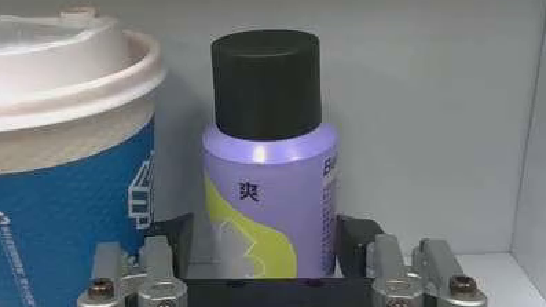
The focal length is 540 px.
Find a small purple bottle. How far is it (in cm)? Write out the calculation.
Location: (270, 149)
Opposite edges: (204, 154), (336, 154)
Apparent size = 336 - 204 = 132 px
Actual size ≈ 4.2 cm
Depth = focal length × actual size / apparent size = 540 × 4.2 / 132 = 17.2 cm
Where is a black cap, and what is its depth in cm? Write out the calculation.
Location: (267, 69)
Opposite edges: (214, 86), (320, 83)
Apparent size = √((320 - 214)² + (86 - 83)²) = 106 px
Actual size ≈ 3.3 cm
Depth = focal length × actual size / apparent size = 540 × 3.3 / 106 = 16.8 cm
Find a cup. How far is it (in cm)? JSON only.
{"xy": [19, 117], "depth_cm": 14.3}
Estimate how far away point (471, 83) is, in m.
0.230
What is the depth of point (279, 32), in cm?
18.0
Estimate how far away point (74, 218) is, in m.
0.162
